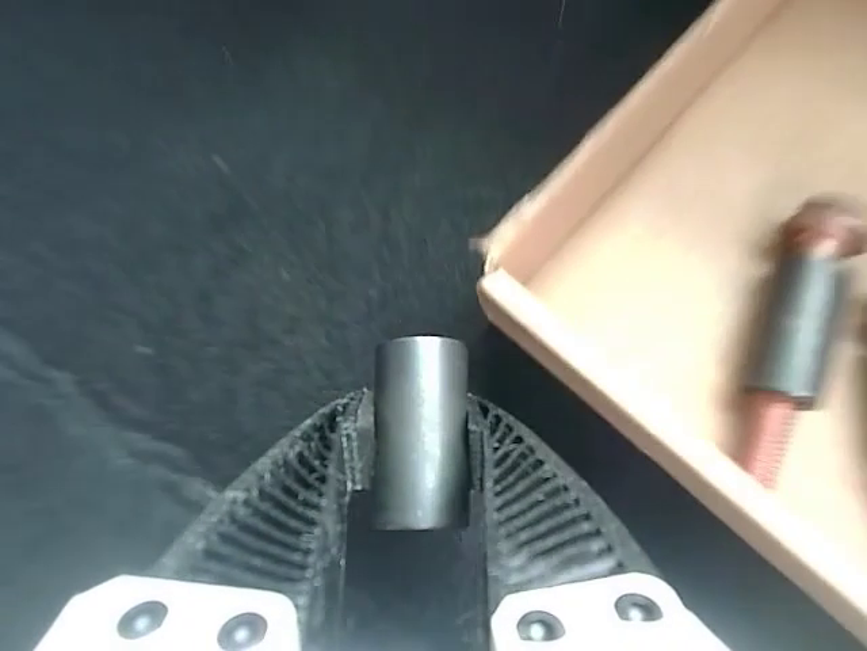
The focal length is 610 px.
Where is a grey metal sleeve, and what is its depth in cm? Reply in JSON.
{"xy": [420, 487], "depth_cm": 12.0}
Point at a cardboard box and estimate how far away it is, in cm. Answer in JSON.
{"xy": [625, 271], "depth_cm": 16.6}
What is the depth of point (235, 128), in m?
0.180
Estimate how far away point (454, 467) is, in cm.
12.3
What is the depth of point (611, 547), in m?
0.090
